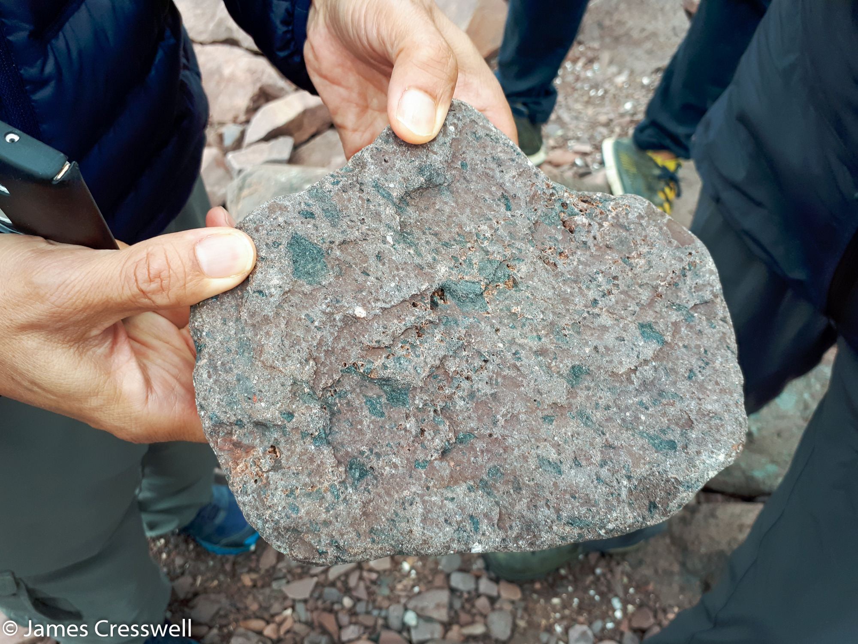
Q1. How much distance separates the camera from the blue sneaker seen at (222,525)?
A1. 87.5 centimeters.

